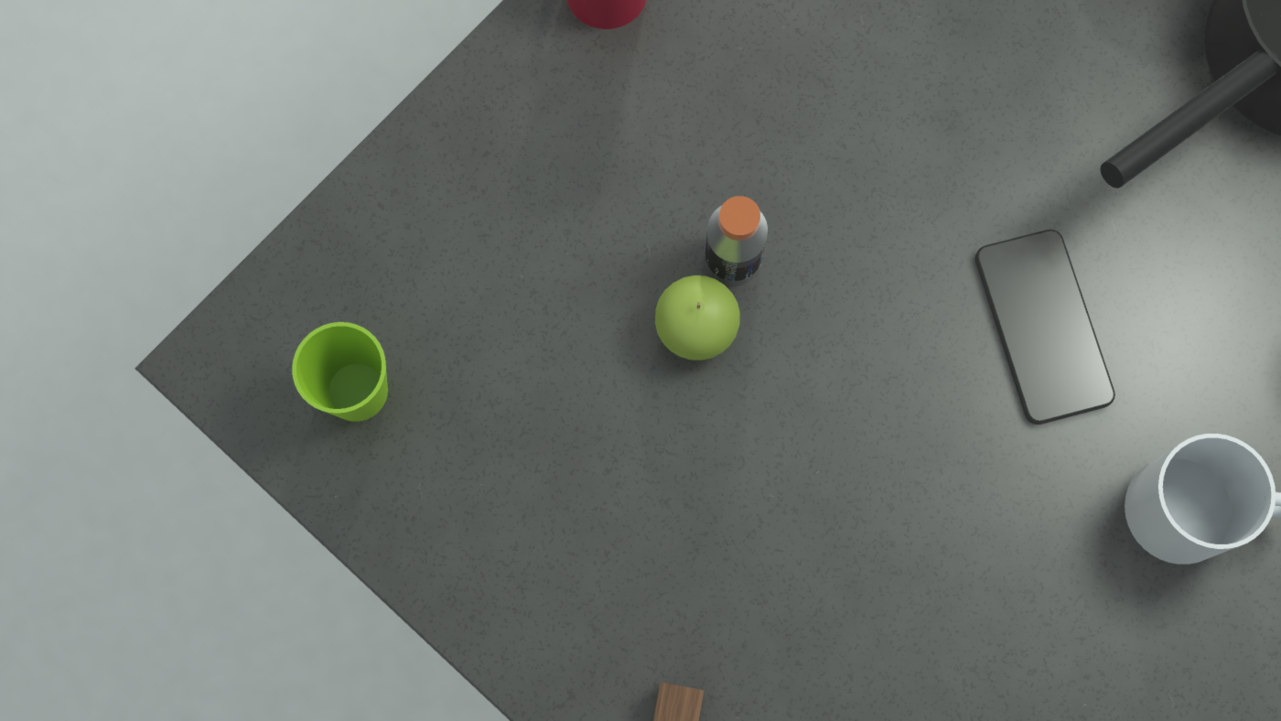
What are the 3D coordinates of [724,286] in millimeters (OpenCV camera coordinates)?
(63, -56, 1291)

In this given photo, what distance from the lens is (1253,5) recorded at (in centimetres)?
138.8

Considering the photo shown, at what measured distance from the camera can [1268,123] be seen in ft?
4.448

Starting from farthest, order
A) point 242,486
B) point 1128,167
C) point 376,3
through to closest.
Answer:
point 376,3, point 242,486, point 1128,167

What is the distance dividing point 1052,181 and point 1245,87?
162 mm

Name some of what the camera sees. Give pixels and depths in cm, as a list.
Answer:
- cup (341, 371): 131.8 cm

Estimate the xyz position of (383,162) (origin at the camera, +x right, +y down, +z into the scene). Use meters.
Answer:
(-0.205, -0.158, 1.363)

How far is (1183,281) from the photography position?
1336mm

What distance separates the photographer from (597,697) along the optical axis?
1.262 metres

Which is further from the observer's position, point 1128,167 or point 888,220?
point 888,220

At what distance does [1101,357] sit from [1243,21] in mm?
275

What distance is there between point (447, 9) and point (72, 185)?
1.749 ft

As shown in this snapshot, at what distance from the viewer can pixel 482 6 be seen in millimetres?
2243

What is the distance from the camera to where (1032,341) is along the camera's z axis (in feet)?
4.320

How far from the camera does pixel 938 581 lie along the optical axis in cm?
128.1

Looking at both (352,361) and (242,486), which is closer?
(352,361)

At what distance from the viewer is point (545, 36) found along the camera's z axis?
138.9 cm

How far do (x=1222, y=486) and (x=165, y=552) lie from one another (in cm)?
129.0
